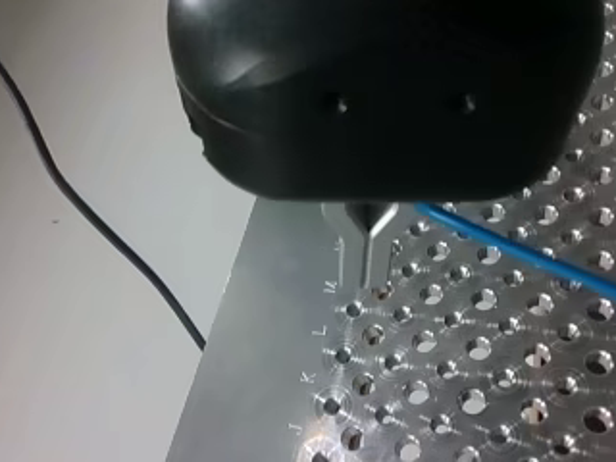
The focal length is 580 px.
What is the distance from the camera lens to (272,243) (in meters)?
0.269

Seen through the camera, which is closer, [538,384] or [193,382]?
[538,384]

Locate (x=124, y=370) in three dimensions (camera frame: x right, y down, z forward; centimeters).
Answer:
(-8.2, 6.3, 26.3)

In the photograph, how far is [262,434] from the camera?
22.2 centimetres

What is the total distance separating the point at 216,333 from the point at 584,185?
166 millimetres

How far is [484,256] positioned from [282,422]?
0.104 meters

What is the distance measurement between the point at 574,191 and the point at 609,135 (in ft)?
0.104

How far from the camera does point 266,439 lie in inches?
8.68

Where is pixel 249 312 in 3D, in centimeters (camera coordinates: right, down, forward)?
(-2.5, 3.6, 25.3)

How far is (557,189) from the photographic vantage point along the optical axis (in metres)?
0.241

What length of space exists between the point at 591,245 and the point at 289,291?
0.123 meters

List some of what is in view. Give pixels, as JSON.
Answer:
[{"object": "blue cable", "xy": [568, 276]}]

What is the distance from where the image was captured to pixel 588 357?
203 mm

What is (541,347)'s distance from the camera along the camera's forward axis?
0.209m

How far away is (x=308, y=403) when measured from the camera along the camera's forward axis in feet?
0.733

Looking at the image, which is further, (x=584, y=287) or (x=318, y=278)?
(x=318, y=278)

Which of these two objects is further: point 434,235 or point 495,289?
point 434,235

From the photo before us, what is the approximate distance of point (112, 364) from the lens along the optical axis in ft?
0.877
